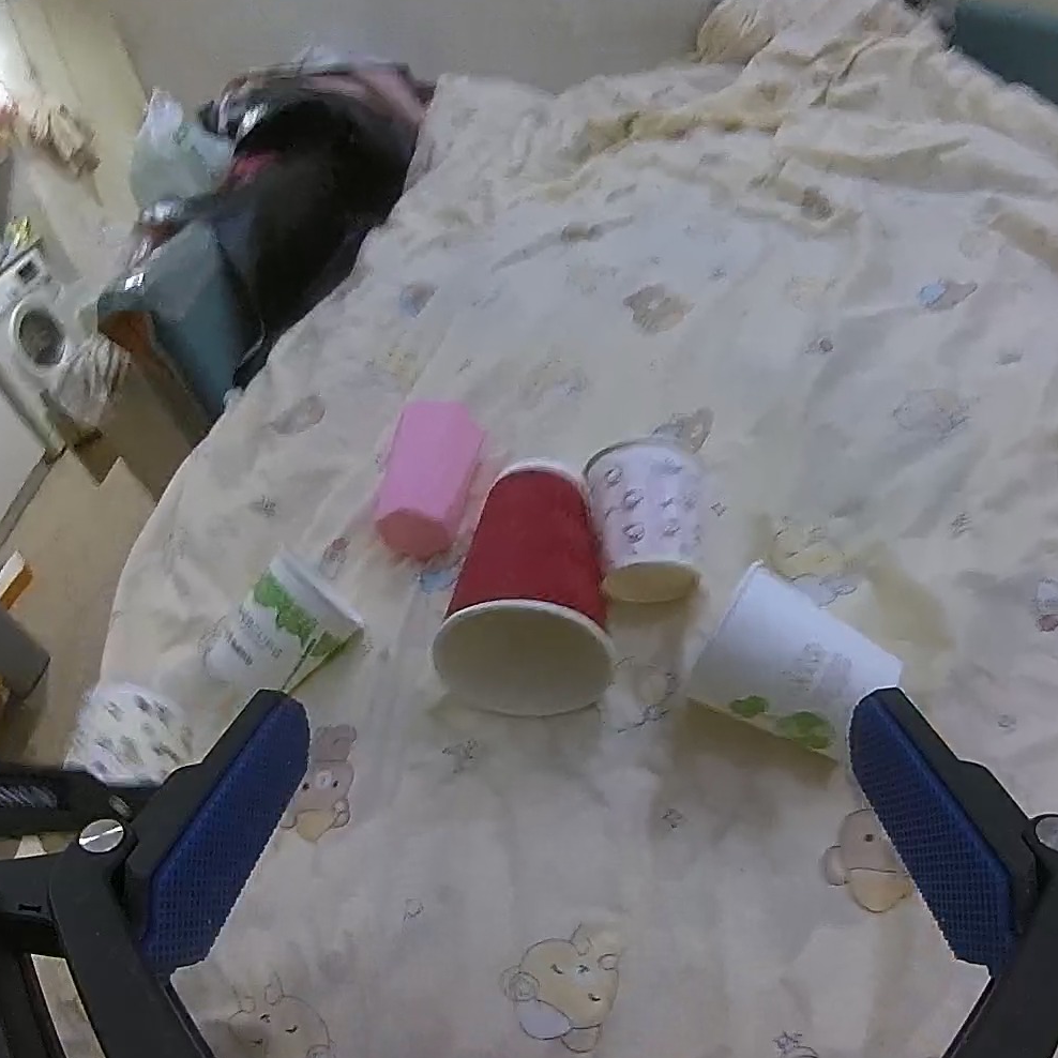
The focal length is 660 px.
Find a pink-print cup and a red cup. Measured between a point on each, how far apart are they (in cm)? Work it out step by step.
Pink-print cup: pixel (435, 447), depth ≈ 42.9 cm
Red cup: pixel (518, 645), depth ≈ 29.6 cm
Difference across the image ≈ 12.3 cm
Depth difference = 42.9 - 29.6 = 13.3 cm
Total distance = √(difference across the image² + depth difference²) = √(12.3² + 13.3²) = 18.1 cm
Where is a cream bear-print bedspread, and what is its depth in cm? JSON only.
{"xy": [1018, 378], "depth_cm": 37.5}
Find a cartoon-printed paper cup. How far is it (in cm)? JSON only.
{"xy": [780, 664], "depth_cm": 25.0}
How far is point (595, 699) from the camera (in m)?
0.32
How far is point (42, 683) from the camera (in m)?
1.19
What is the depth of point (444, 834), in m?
0.28
